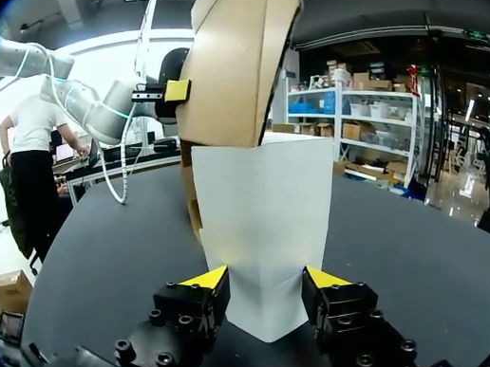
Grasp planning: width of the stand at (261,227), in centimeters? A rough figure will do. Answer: 7 cm
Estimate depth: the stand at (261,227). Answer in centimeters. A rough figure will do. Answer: 8 cm
